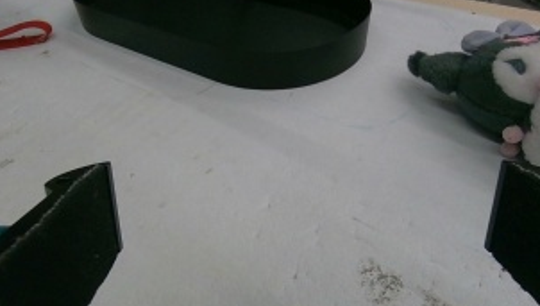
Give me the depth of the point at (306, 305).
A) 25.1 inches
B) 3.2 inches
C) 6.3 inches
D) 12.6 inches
C
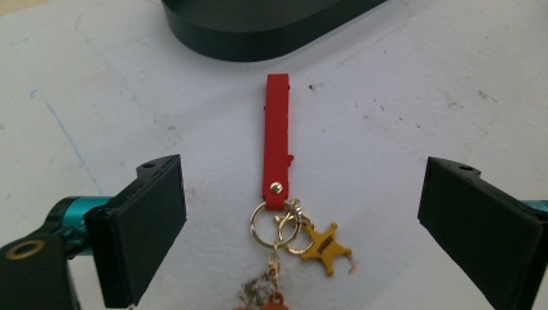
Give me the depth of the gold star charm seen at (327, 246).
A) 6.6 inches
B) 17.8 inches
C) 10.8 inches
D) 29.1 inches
A
